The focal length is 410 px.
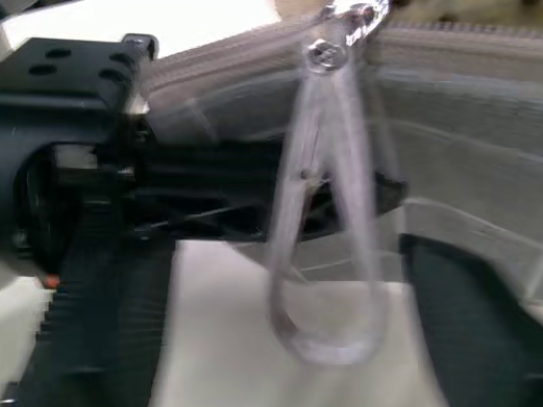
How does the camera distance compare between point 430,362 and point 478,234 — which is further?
point 478,234

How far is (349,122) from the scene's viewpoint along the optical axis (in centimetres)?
8.1

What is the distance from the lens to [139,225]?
0.103 meters

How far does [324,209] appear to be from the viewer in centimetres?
10.3

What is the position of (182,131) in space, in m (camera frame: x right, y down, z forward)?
(-0.022, -0.018, 0.102)

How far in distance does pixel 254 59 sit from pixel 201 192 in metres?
0.033

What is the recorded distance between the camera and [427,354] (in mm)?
85

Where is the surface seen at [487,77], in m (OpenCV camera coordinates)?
(0.042, -0.025, 0.084)

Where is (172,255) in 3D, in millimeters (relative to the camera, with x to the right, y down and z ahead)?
(-21, 11, 88)

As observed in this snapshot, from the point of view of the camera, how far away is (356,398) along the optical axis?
0.144 metres

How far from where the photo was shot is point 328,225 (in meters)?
0.106

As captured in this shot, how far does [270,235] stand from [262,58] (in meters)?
0.041

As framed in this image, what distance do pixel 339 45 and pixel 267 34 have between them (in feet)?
0.060

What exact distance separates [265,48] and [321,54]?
0.015m

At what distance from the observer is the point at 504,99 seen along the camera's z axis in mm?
86

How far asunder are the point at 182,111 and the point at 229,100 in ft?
0.041

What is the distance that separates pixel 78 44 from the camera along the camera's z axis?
0.361ft

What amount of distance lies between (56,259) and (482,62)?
0.340 feet

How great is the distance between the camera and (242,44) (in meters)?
0.090
